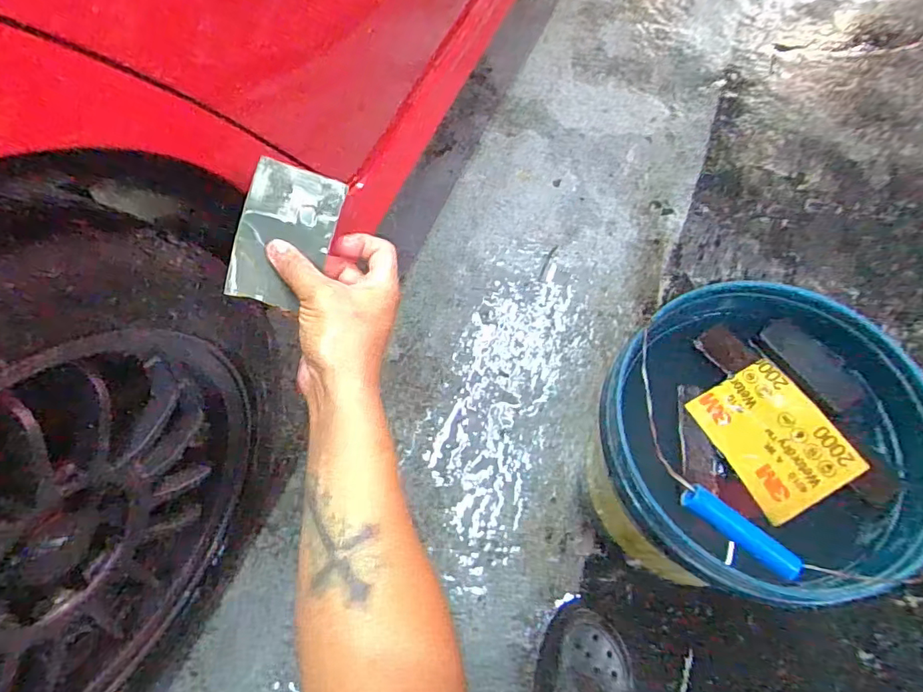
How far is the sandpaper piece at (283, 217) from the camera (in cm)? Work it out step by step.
Opposite edges: (304, 169), (264, 304)
Physical size: about 10.8 cm
Apparent size = sqrt((304 - 264)^2 + (304 - 169)^2) = 141 px
Focal length: about 520 px
Depth = focal length * physical size / apparent size = 520 * 10.8 / 141 = 39.8 cm
